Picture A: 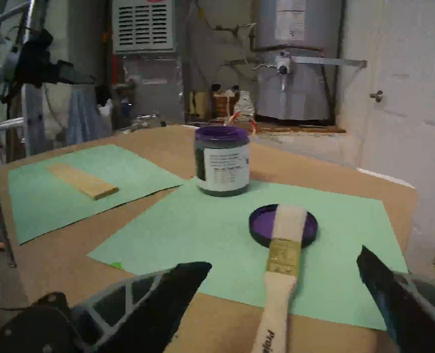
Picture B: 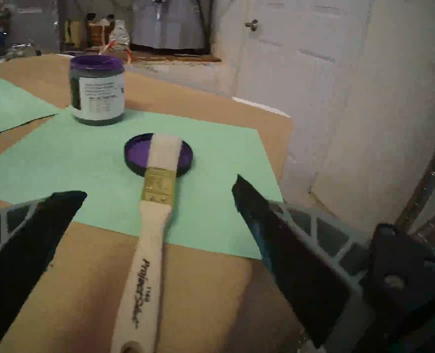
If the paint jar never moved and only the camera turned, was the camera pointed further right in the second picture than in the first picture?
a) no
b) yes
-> b) yes
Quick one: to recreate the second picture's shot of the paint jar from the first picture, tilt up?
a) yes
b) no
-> b) no
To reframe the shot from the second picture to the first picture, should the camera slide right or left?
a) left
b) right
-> a) left
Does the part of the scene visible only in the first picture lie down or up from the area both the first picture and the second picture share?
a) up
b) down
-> a) up
